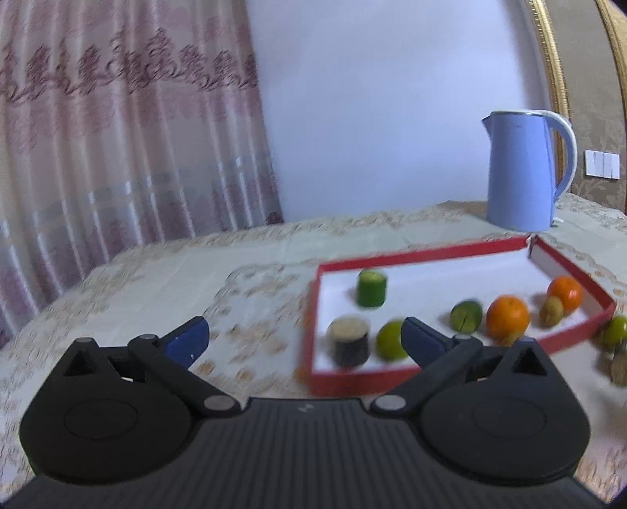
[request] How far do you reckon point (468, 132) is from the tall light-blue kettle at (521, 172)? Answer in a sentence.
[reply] Taking depth into account, point (468, 132) and the tall light-blue kettle at (521, 172) are 61.3 cm apart.
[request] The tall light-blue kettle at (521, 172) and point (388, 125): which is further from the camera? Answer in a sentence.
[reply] Checking the tall light-blue kettle at (521, 172) against point (388, 125), the farther from the camera turns out to be point (388, 125).
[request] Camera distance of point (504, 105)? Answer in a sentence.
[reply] Point (504, 105) sits 78.6 cm from the camera.
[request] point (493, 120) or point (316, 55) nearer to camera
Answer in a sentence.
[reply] Out of point (493, 120) and point (316, 55), closest to the camera is point (493, 120).
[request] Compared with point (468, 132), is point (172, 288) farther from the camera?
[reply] No
